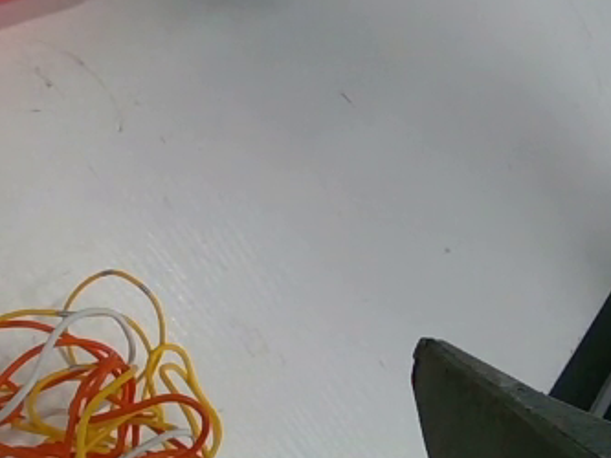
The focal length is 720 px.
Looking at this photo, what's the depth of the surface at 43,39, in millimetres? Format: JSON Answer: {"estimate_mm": 250}
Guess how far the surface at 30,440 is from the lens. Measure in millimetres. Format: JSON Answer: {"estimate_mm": 198}
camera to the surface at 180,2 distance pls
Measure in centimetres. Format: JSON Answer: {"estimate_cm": 29.6}
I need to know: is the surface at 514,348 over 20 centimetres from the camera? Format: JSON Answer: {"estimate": true}
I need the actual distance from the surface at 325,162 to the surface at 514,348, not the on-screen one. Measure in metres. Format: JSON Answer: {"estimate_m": 0.127}
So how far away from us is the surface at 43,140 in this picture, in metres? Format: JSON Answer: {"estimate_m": 0.236}
